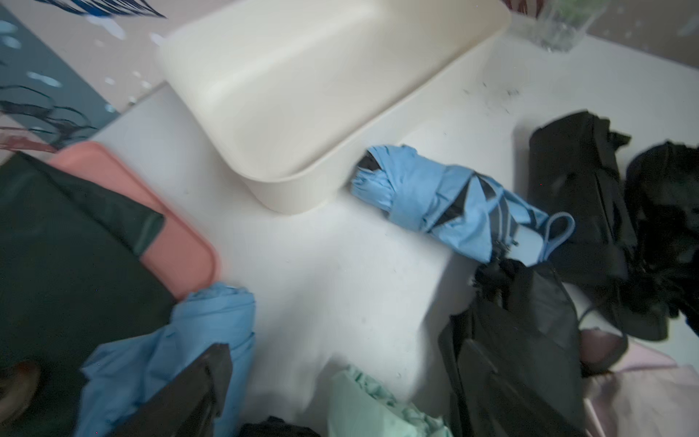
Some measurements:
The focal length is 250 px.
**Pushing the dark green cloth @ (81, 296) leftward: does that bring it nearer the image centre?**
no

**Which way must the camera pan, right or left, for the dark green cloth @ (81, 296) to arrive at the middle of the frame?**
left

